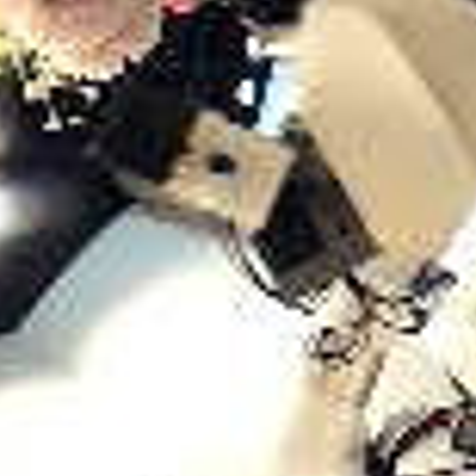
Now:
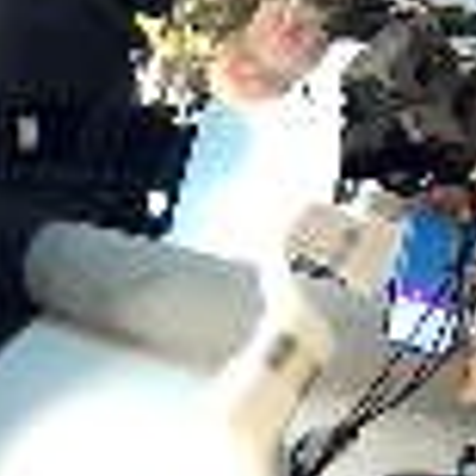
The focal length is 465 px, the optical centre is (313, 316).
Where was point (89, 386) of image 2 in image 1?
[182, 271]
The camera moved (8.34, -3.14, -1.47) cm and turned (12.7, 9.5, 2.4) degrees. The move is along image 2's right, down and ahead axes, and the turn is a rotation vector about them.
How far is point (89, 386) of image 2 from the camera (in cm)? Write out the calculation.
In image 1: (182, 271)
Lens distortion: too large to triangulate
Depth ≈ 257.5 cm
